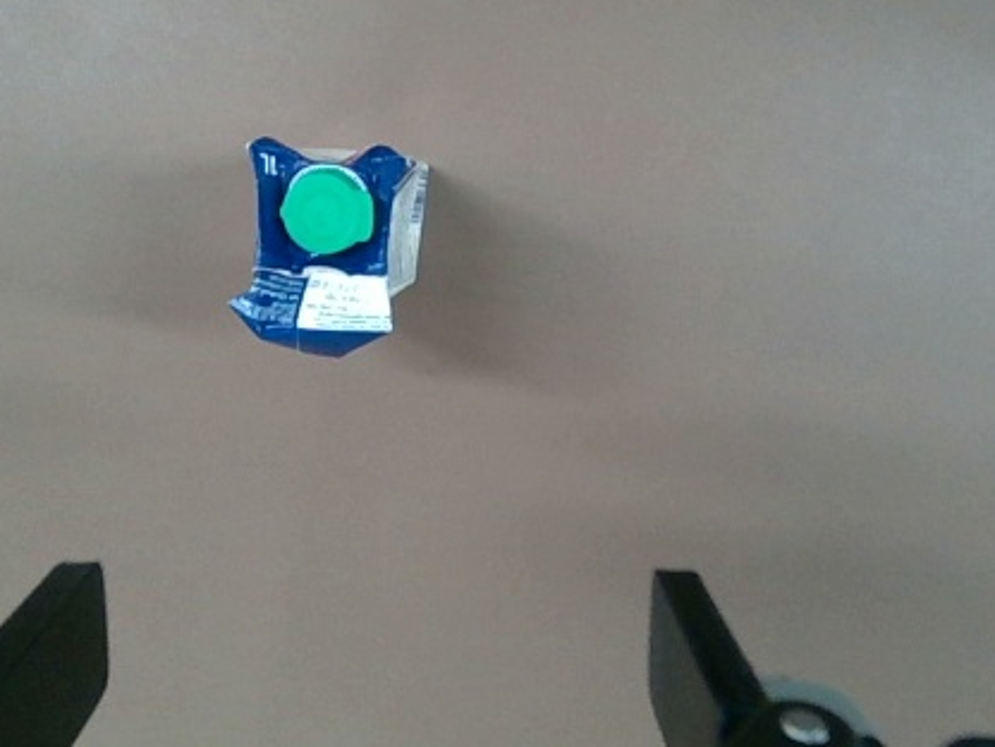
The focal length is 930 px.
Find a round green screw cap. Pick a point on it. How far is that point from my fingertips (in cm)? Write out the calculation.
Where the fingertips would meet: at (387, 592), depth ≈ 16.4 cm
Round green screw cap: at (328, 204), depth ≈ 34.3 cm
Forward = object depth - fingertip depth = 34.3 - 16.4 = 17.9 cm
Right of the fingertips ≈ -3.4 cm
Down from the fingertips ≈ -7.8 cm
Total distance = √(forward² + right² + down²) = √(17.9² + (-3.4)² + (-7.8)²) = 19.8 cm
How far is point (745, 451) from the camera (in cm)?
55.0
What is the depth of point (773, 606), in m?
0.56
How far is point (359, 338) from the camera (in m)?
0.35
